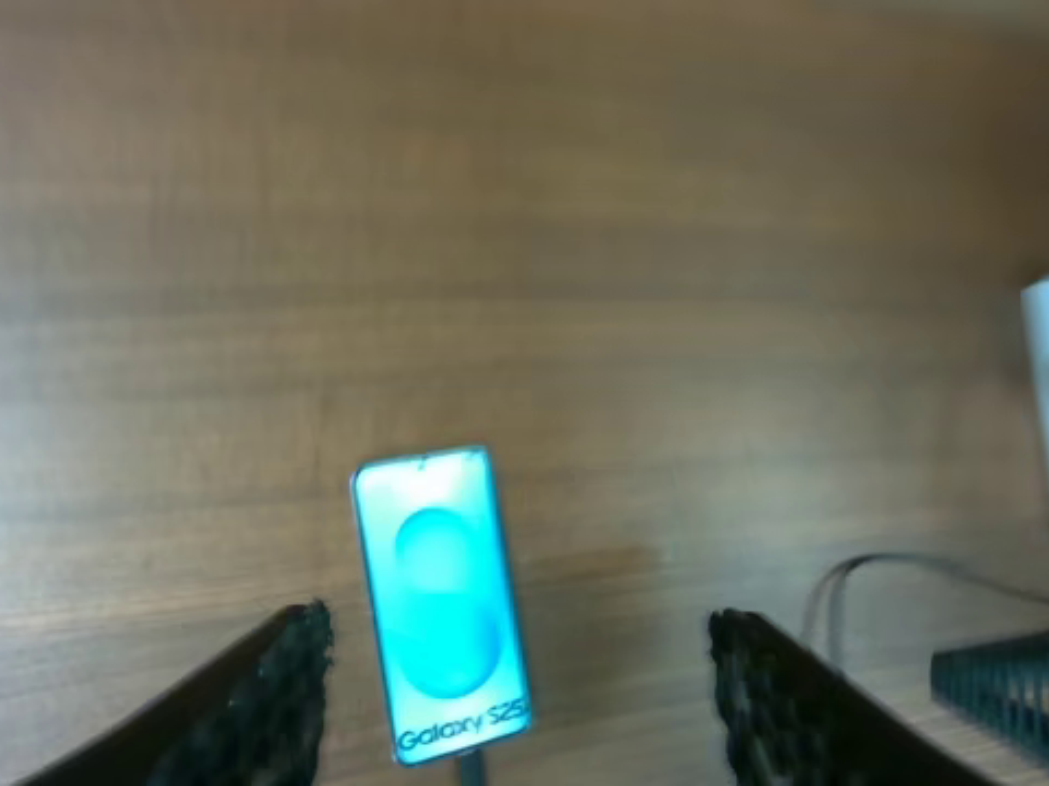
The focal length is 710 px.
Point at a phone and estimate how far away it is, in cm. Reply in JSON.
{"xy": [422, 494], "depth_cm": 35.4}
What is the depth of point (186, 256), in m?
0.340
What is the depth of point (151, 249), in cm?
33.5
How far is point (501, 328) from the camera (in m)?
0.389
